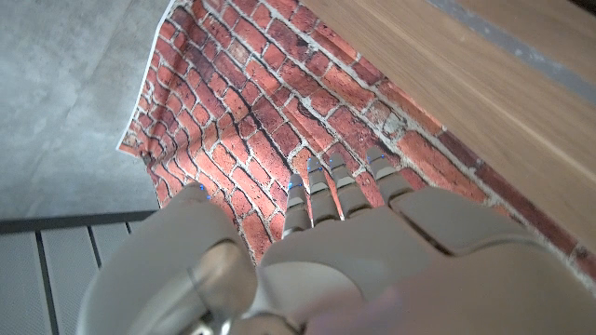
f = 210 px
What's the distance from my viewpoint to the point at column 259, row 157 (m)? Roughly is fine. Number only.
0.60
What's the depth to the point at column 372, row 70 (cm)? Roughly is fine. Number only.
54
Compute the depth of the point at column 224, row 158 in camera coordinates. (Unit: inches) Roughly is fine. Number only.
27
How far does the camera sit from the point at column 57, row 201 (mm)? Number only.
1107
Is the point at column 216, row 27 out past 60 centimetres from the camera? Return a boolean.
true
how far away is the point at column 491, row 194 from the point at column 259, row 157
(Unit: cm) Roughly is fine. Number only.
53
